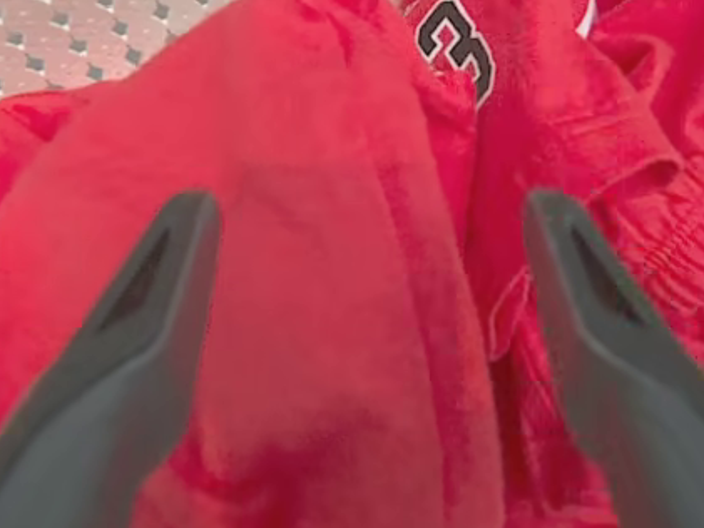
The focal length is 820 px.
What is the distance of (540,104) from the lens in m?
0.15

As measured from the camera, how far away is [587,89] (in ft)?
0.49

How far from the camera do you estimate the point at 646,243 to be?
15.8cm

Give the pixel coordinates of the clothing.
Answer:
(268, 298)

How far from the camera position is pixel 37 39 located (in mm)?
198

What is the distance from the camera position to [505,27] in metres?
0.15

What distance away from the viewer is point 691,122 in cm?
16.8
